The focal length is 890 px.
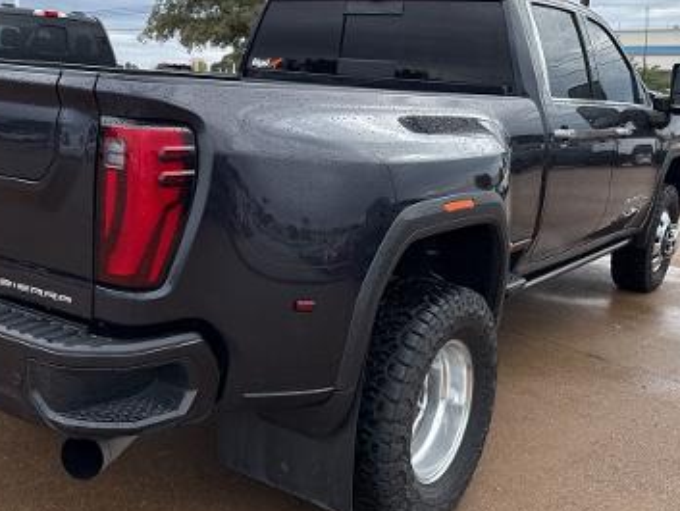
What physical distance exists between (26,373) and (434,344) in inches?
49.1

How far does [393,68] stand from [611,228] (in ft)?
5.70

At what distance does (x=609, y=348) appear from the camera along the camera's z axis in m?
5.24

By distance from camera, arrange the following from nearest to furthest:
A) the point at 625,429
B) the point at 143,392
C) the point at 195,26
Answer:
1. the point at 143,392
2. the point at 625,429
3. the point at 195,26

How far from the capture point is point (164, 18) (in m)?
34.0

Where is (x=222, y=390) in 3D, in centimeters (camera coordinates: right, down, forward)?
(-31, 36, 235)

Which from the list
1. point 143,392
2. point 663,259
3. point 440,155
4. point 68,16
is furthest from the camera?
point 68,16

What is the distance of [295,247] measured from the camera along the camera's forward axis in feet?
7.51

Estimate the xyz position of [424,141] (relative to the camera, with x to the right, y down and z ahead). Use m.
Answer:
(0.26, -0.36, 2.79)

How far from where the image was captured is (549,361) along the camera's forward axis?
493cm

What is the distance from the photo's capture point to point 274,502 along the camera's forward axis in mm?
3224

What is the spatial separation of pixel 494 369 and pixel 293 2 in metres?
2.38

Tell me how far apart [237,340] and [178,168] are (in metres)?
0.49

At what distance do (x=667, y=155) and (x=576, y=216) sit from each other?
1.73m

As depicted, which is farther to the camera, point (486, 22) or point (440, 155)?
point (486, 22)

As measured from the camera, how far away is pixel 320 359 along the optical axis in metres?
2.42

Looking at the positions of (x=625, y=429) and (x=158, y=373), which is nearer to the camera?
(x=158, y=373)

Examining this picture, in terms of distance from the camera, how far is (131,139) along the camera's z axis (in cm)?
206

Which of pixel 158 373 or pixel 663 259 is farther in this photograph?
pixel 663 259

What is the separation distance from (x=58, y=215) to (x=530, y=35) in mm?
2625

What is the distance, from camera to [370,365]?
272cm

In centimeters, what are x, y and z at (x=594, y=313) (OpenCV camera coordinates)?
(167, 37, 599)

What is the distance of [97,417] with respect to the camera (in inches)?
83.9
